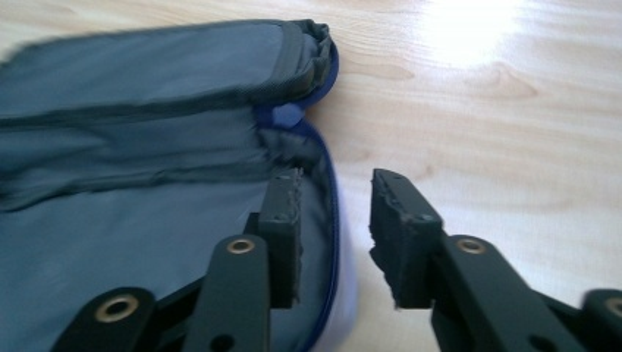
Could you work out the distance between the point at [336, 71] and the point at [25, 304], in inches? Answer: 7.8
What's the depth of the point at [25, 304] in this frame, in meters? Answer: 0.151
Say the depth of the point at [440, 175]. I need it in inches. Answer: 6.4
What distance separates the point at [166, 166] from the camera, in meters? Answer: 0.181
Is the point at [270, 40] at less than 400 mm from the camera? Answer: yes
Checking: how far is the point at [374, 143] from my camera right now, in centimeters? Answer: 17.5
